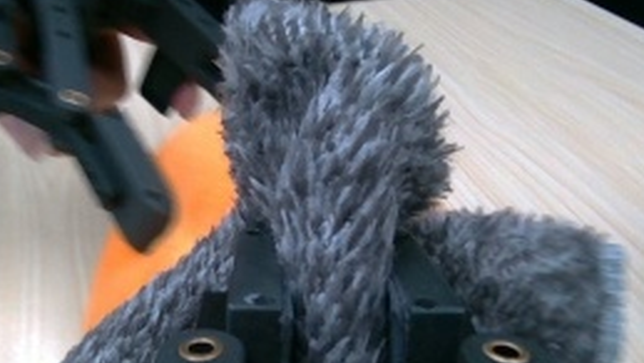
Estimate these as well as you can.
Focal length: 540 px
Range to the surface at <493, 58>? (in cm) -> 48.8 cm.
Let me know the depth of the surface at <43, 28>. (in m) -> 0.157 m.
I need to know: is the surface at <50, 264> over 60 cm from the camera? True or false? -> False.
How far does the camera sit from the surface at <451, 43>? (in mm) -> 509 mm.
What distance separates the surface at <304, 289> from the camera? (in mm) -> 80 mm.
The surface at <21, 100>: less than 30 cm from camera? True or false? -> True.
